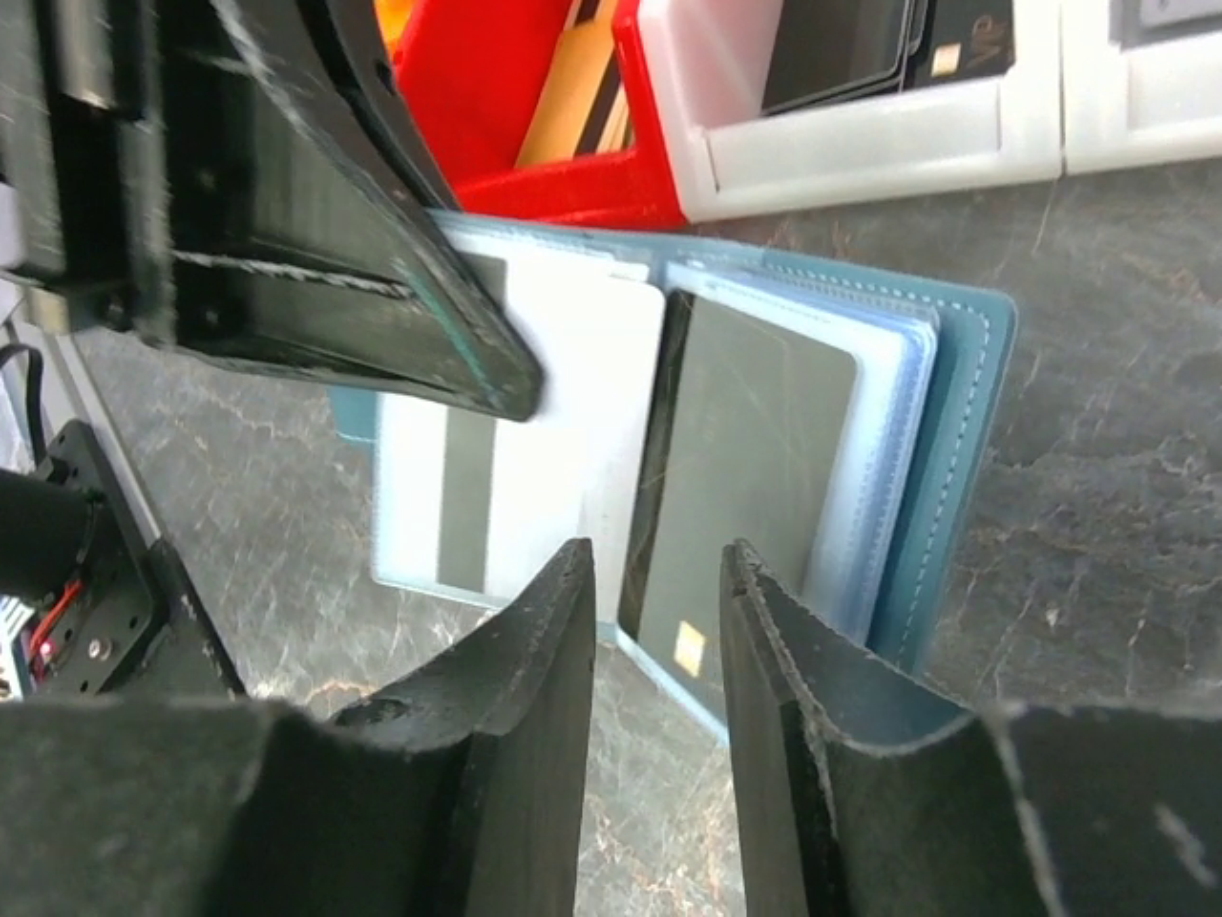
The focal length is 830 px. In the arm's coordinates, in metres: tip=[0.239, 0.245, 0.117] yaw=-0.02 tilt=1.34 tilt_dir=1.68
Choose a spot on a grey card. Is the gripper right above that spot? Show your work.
Grey card: at (768, 381)
Where the gripper would land: (838, 658)
Gap right in the picture ≈ 0.022 m, after correcting for the viewing angle (in raw pixels, the point is left of the landing spot)
Gap up in the picture ≈ 0.032 m
Picture right, in the arm's axes = (cos(yaw), sin(yaw)) = (cos(-0.02), sin(-0.02)) = (1.000, -0.020)
Picture up, in the arm's axes = (-sin(yaw), cos(yaw)) = (0.020, 1.000)
Move = gap right × picture right + gap up × picture up = 0.022 × (1.000, -0.020) + 0.032 × (0.020, 1.000) = (0.023, 0.032) m
Target = tip + move = (0.239, 0.245) + (0.023, 0.032) = (0.262, 0.277) m
Distance to move = √(0.023² + 0.032²) = 0.039 m
Lined up (within 0.02 m)? 0.039 ≥ 0.02, so no
